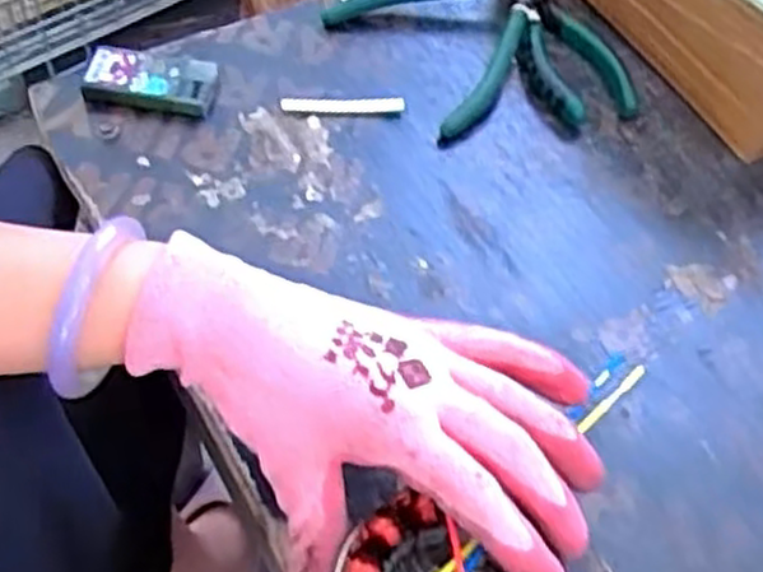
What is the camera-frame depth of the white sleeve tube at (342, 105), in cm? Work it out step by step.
Opposite edges: (280, 107), (405, 107)
Real span across the line of sight ≈ 7.1 cm
Span in the image = 405 - 280 = 125 px
Focal length ≈ 970 px
Distance from the camera = focal length · real span / span in the image = 970 · 7.1 / 125 = 55.1 cm
